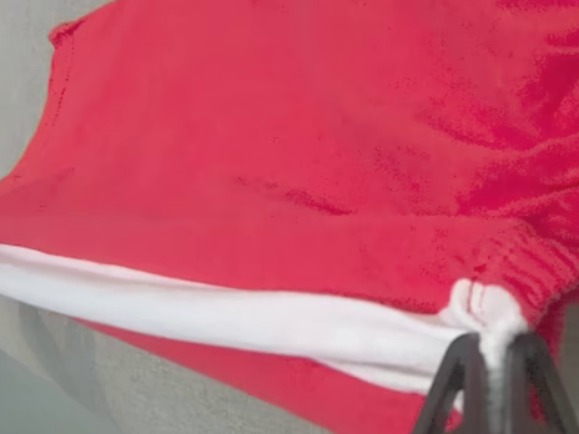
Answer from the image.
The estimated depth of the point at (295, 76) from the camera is 18.6 centimetres.
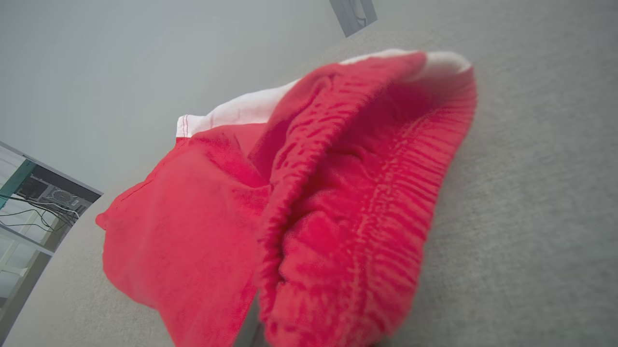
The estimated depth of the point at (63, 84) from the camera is 52.2 centimetres.
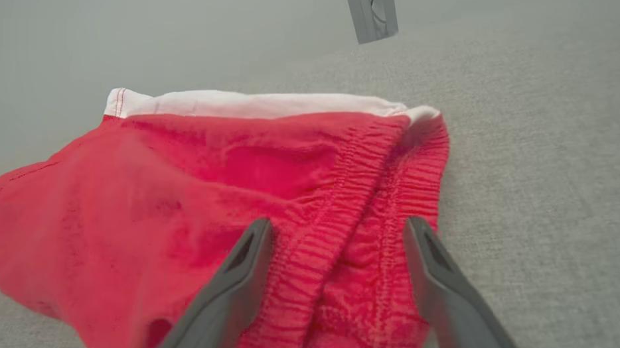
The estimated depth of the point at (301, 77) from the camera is 26.1 centimetres.
